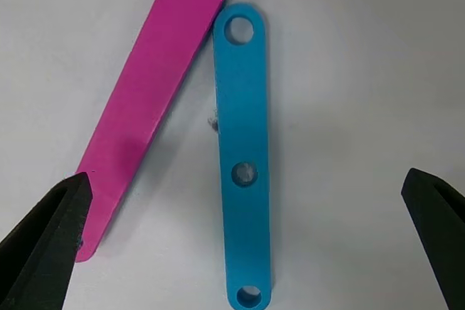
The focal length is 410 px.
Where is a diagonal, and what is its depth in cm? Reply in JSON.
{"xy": [244, 160], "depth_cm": 14.9}
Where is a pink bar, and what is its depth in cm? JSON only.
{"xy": [150, 96], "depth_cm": 14.3}
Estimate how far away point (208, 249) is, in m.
0.169
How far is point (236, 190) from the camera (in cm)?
15.3
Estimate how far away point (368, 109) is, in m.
0.149
